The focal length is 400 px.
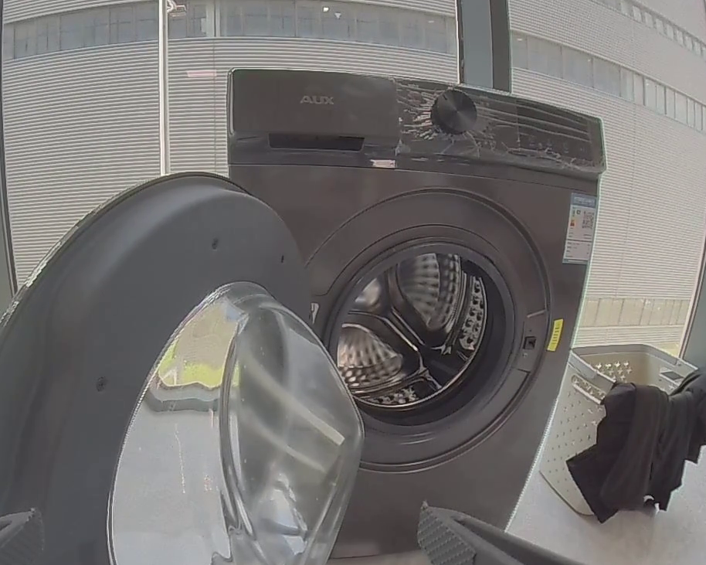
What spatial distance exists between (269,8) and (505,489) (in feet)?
4.308

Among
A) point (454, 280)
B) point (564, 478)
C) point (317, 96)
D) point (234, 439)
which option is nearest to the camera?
point (234, 439)

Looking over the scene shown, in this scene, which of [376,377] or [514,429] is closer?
[514,429]

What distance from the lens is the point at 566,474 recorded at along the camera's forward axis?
3.119 feet

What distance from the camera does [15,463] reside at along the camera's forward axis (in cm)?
13.2

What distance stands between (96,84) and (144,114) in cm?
17.1

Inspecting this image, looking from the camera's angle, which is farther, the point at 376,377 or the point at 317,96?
the point at 376,377

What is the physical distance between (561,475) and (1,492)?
1.170m

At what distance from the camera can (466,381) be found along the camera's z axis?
0.727m

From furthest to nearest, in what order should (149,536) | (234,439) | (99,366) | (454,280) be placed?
1. (454,280)
2. (234,439)
3. (149,536)
4. (99,366)

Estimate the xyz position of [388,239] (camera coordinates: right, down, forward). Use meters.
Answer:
(0.050, -0.058, 0.565)

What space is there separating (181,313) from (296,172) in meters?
0.313

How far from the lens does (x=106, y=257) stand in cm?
17.5

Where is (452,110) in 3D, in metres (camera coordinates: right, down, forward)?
(0.140, -0.226, 0.533)

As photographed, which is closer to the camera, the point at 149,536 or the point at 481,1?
the point at 149,536

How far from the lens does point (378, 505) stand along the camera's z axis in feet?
2.221

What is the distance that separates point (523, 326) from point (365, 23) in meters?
0.949

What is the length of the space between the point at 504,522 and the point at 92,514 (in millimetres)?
875

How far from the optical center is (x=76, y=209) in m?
0.976

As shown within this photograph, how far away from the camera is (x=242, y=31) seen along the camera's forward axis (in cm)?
100.7

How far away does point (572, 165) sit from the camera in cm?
61.0

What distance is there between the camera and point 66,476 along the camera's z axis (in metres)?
0.150

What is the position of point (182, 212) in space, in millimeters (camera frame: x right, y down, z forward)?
(-101, -44, 228)
